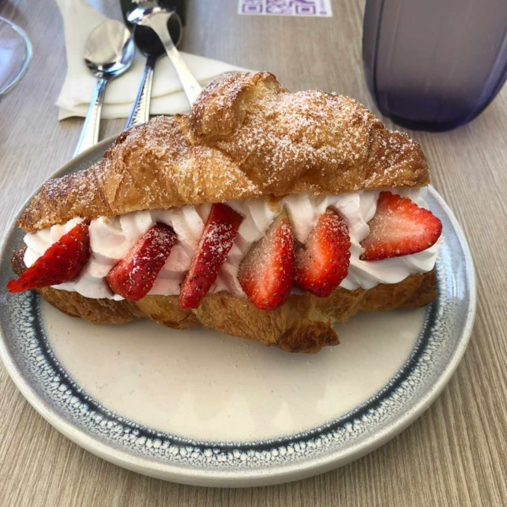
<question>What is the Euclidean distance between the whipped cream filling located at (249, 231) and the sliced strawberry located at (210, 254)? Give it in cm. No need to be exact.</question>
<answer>Estimated: 2 cm.</answer>
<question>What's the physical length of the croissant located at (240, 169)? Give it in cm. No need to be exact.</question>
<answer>It's 16 cm long.</answer>
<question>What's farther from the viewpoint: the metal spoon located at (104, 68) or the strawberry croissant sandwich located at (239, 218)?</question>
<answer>The farther one is the metal spoon.</answer>
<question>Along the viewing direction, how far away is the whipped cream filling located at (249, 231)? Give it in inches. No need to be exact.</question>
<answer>Its depth is about 12 in.</answer>
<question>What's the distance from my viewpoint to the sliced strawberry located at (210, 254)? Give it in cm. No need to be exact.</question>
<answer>That's 29 cm.</answer>
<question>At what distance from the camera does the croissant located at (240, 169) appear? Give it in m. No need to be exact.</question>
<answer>0.30 m, roughly.</answer>
